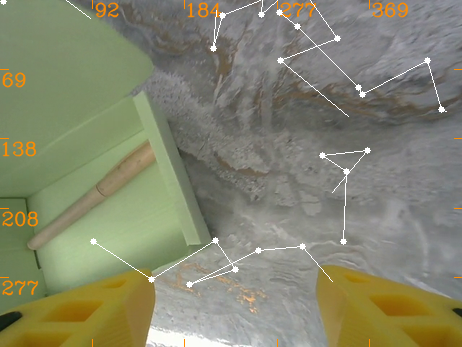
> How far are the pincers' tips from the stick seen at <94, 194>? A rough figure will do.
6 inches.
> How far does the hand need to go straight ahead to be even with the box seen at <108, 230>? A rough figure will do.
4 inches.
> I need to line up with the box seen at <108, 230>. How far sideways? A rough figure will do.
Left: 4 inches.
